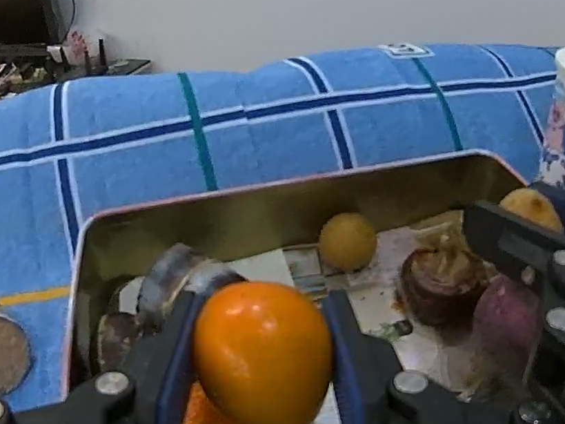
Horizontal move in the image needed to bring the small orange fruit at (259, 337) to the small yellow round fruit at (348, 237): right.
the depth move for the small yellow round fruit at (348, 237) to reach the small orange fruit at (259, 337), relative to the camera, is closer
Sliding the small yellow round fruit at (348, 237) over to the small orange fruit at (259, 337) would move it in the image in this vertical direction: down.
